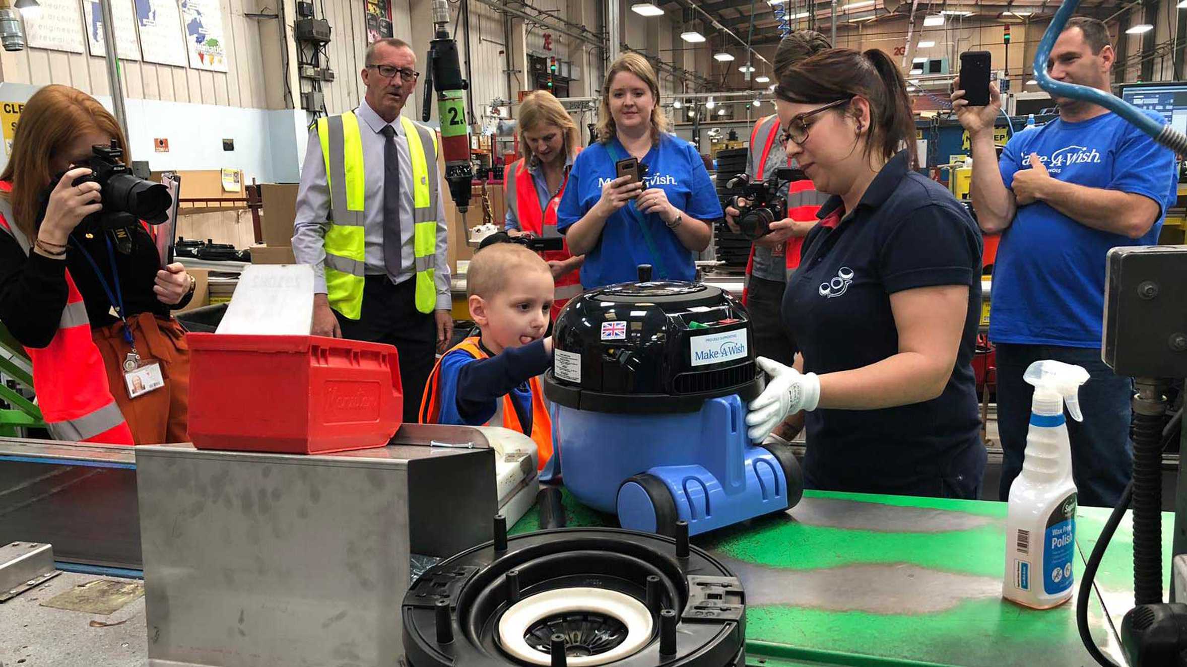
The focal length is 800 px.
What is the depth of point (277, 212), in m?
3.754
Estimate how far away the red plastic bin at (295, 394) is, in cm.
75.6
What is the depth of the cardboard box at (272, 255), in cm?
367.2
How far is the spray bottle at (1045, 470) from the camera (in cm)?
78.4
